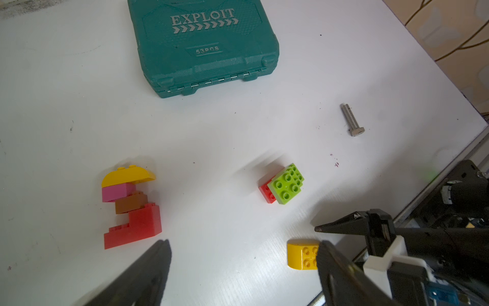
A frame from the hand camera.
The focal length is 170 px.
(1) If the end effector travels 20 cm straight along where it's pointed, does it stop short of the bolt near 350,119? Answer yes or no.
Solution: yes
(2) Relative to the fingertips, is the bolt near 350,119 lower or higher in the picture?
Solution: higher
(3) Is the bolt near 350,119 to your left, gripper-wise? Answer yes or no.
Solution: no
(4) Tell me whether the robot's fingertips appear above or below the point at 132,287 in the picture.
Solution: above
